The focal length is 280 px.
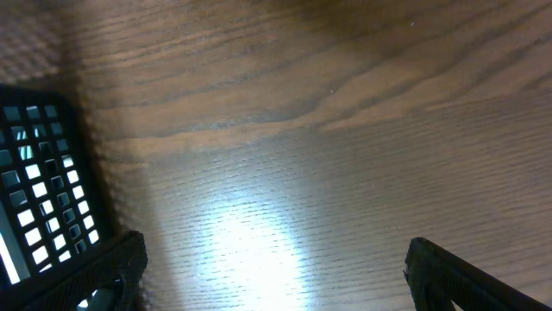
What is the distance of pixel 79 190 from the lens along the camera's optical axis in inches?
8.22

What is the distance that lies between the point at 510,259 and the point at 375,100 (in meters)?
0.168

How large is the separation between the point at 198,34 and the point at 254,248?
0.172 meters

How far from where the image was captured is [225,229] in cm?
23.2

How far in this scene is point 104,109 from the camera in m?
0.219

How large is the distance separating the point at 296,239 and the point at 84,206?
0.166 meters

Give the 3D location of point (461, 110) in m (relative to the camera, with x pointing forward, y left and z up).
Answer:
(0.200, -0.136, 0.032)

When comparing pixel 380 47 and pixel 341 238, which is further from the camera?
pixel 341 238

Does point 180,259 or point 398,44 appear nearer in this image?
point 398,44

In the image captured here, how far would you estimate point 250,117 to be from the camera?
0.695 ft

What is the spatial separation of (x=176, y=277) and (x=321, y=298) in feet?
0.419

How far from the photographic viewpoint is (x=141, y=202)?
233 millimetres

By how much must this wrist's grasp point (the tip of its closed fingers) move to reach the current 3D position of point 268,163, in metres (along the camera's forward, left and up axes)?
(0.124, 0.004, 0.028)

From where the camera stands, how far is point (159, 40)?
205mm

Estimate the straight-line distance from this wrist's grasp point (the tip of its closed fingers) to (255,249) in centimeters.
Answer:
14.7

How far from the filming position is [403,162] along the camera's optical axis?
0.691 ft

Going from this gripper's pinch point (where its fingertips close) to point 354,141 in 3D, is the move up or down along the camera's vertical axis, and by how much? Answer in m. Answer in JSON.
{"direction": "up", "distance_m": 0.045}

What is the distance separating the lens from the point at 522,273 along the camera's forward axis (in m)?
0.221

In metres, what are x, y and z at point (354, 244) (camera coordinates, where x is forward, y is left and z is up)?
(0.227, -0.066, -0.074)

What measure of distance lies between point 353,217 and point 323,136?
0.070 m

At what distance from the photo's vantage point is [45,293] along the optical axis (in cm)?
6.1

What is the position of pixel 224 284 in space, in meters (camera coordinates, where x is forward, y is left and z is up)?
(0.243, 0.043, -0.114)

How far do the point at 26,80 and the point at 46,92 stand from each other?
1.67 inches

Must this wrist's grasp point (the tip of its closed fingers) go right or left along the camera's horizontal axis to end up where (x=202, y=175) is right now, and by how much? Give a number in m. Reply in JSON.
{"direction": "left", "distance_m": 0.057}

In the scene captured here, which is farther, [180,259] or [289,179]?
[180,259]
